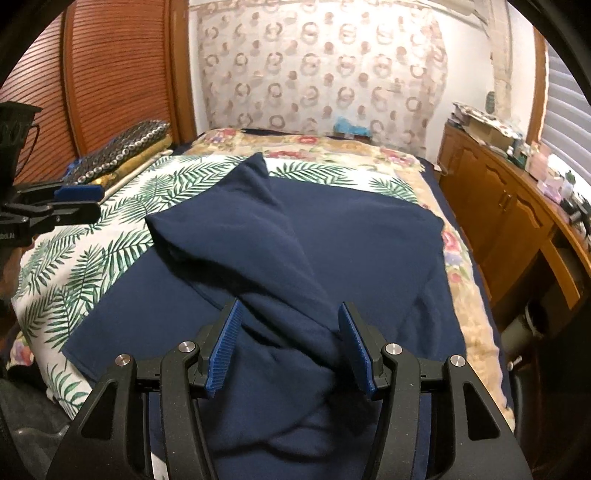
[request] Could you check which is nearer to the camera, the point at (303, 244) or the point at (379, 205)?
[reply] The point at (303, 244)
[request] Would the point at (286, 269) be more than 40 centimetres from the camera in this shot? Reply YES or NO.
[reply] NO
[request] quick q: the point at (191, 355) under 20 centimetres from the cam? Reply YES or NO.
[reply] YES
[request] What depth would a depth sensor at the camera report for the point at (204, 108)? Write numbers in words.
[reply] One hundred ninety-five centimetres
